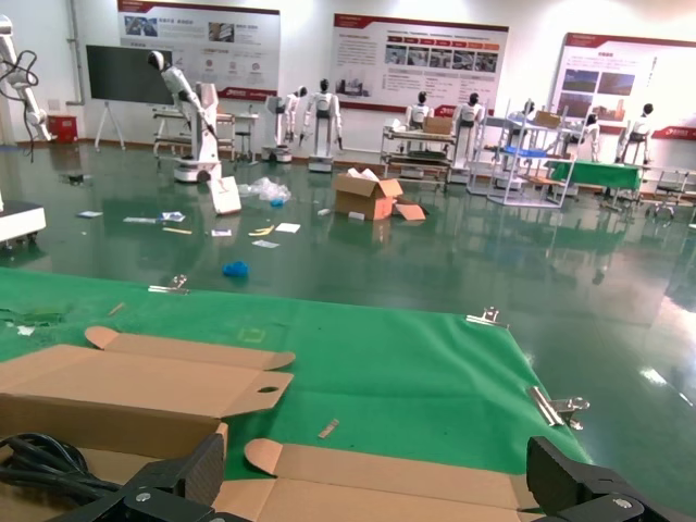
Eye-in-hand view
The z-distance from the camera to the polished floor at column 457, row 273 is 324 centimetres.
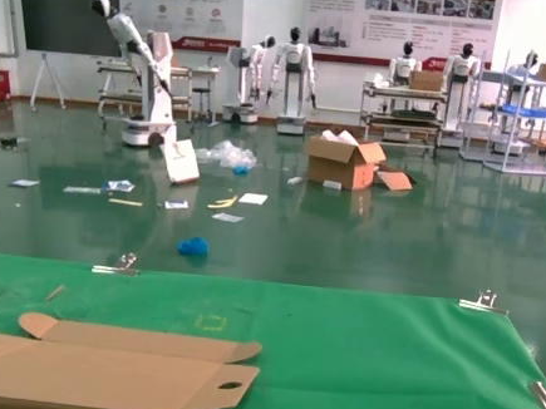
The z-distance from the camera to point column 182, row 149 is 428 centimetres.
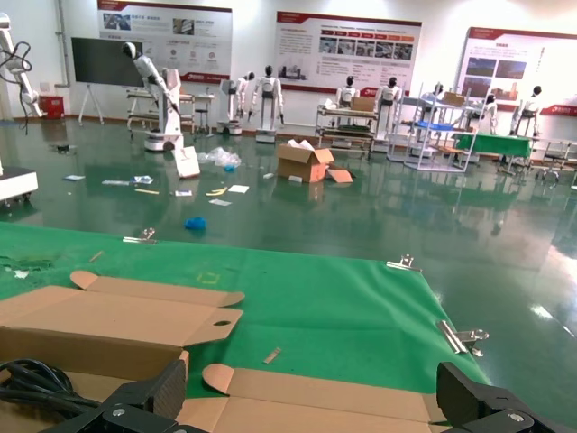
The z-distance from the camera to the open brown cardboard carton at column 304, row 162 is 426 centimetres.
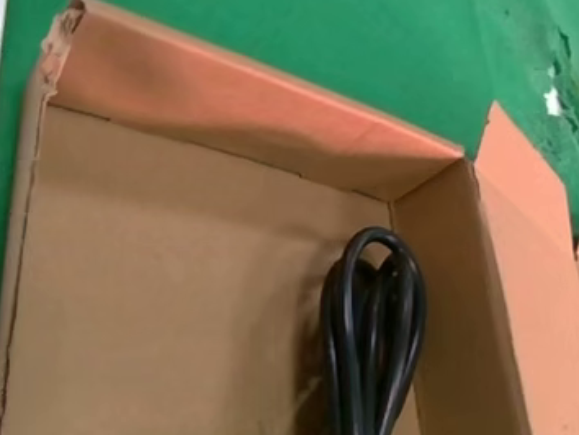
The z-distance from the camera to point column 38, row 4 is 24 centimetres.
